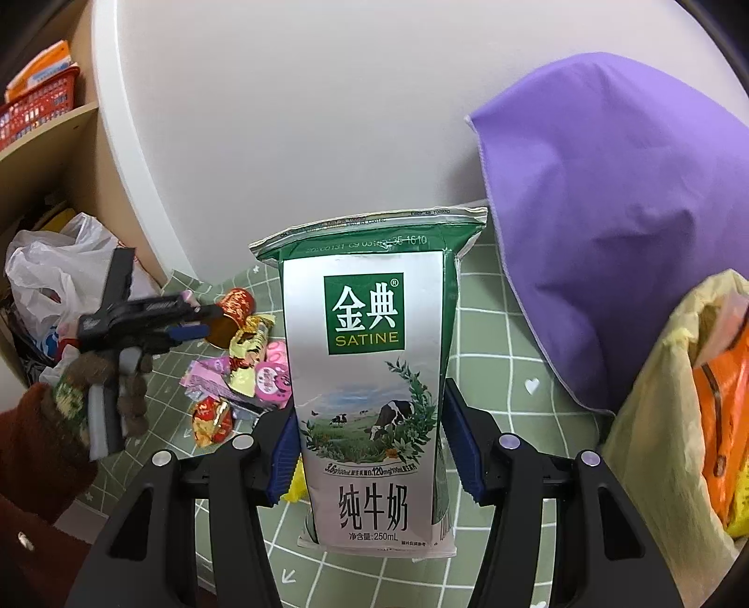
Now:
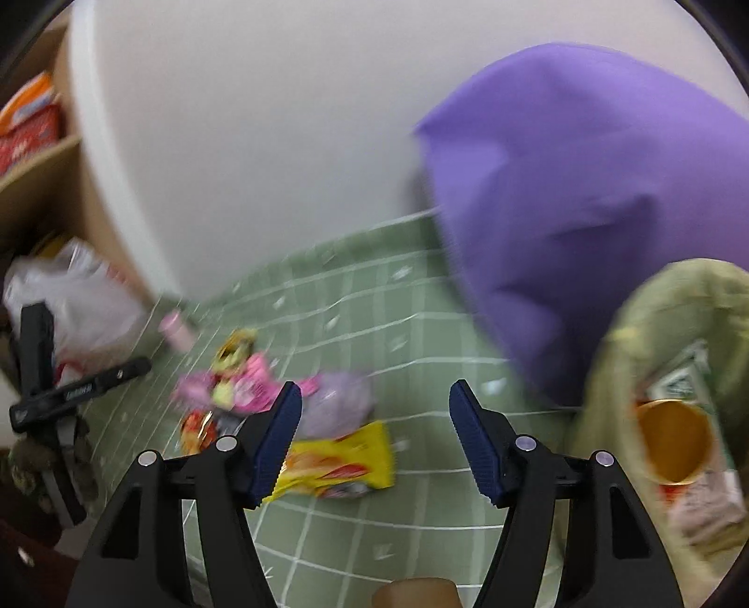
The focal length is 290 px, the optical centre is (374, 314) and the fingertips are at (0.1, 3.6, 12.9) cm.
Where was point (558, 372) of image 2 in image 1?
[592, 375]
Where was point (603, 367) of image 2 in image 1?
[659, 367]
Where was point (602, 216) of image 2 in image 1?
[647, 226]
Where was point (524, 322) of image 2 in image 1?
[562, 324]
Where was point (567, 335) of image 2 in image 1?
[598, 340]
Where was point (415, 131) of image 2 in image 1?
[465, 123]
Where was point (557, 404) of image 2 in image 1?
[589, 406]
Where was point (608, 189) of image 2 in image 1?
[653, 200]
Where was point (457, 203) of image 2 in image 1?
[505, 198]
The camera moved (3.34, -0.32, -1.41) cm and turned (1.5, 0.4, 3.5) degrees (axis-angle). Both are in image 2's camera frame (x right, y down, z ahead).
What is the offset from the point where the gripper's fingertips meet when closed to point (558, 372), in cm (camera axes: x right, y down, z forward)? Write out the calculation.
Match in image 1: (592, 375)
Lens distortion: too large to triangulate
Depth ≈ 22.7 cm
Right of the camera ≈ 17.2 cm
Down from the camera ≈ 5.4 cm
From the fingertips = (right, down, depth) - fingertips = (17.2, 5.4, 22.7) - (0.1, 3.6, 12.9) = (17.1, 1.8, 9.8) cm
Between the fingers? no
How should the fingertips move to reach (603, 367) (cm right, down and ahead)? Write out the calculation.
Match in image 1: (659, 367)
Lens distortion: too large to triangulate
Depth ≈ 12.1 cm
Right of the camera ≈ 12.6 cm
Down from the camera ≈ 2.9 cm
From the fingertips = (right, down, depth) - fingertips = (12.6, 2.9, 12.1) - (0.1, 3.6, 12.9) = (12.5, -0.7, -0.8) cm
Between the fingers? no
